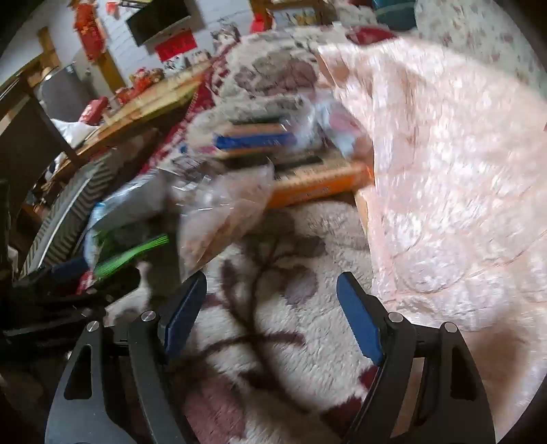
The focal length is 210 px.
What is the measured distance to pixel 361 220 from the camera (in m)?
0.15

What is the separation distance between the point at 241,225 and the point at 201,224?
2.3 centimetres

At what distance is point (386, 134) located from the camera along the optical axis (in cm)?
12.6

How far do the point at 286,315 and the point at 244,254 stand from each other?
0.06m

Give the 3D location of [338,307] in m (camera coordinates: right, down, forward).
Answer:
(0.043, 0.053, 0.121)

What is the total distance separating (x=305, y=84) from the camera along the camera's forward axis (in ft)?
1.12

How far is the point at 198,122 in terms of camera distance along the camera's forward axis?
0.34 m

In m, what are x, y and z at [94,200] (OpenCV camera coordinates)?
(-0.284, -0.037, 0.251)

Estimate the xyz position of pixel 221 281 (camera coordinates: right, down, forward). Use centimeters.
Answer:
(-3.6, 4.1, 14.4)

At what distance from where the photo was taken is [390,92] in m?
0.12

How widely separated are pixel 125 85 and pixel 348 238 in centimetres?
298.6

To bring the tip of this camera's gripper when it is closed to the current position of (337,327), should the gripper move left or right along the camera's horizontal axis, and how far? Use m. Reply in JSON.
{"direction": "right", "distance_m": 0.040}

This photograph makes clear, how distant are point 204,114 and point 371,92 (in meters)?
0.31

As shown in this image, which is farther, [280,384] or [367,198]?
[367,198]

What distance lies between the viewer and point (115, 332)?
0.201 feet

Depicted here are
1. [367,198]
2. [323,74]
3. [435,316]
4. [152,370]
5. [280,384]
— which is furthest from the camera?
[323,74]

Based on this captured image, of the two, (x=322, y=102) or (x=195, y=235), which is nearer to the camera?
(x=195, y=235)

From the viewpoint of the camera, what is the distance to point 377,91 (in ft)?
0.42

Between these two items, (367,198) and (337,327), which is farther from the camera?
(367,198)

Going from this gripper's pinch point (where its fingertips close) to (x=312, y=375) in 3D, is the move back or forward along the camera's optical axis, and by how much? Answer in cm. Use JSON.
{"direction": "back", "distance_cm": 3.0}

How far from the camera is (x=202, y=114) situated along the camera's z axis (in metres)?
0.35

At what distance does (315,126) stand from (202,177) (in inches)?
3.76

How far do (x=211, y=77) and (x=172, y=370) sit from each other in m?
0.54

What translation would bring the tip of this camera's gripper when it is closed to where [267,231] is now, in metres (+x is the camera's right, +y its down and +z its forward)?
(-0.004, -0.030, 0.032)

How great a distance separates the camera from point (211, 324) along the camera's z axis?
0.13 m

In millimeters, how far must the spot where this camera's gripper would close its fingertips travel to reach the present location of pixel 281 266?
18

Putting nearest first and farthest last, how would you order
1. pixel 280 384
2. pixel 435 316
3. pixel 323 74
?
pixel 435 316 → pixel 280 384 → pixel 323 74
